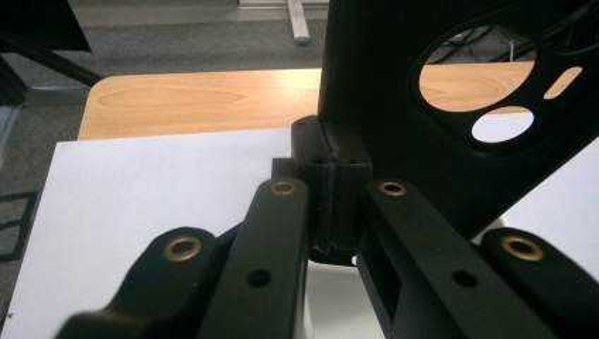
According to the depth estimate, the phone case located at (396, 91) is 11.1 cm from the camera.
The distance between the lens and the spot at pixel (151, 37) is 126.9 cm.
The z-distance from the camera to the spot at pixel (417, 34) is 9.9 cm.
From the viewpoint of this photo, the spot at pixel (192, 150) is 24.8 cm away.
